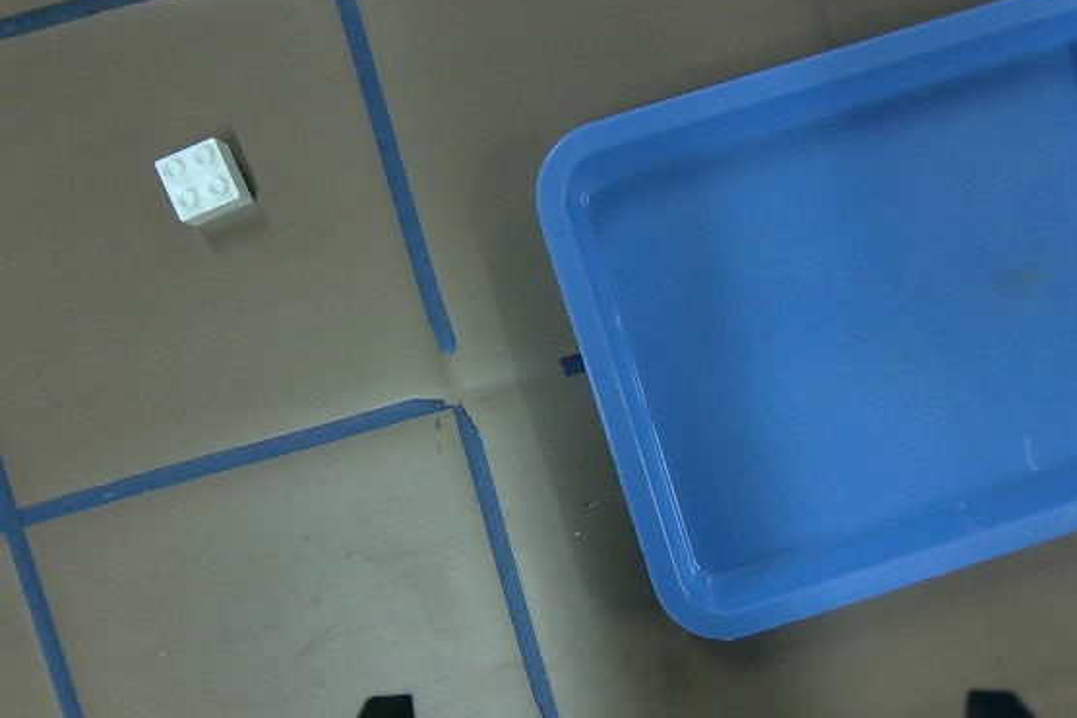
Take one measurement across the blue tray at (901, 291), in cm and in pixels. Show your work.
Real size ~ 26.5 cm
Opposite edges: (837, 50), (993, 555)
Apparent size = sqrt((993 - 837)**2 + (555 - 50)**2) = 529 px
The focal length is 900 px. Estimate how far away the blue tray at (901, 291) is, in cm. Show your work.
Depth = focal length * real size / apparent size = 900 * 26.5 / 529 = 45.1 cm
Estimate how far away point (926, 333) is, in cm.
47.8
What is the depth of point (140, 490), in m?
0.465
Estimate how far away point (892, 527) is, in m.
0.482
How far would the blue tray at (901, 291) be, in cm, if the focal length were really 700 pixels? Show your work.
Depth = focal length * real size / apparent size = 700 * 26.5 / 529 = 35.1 cm
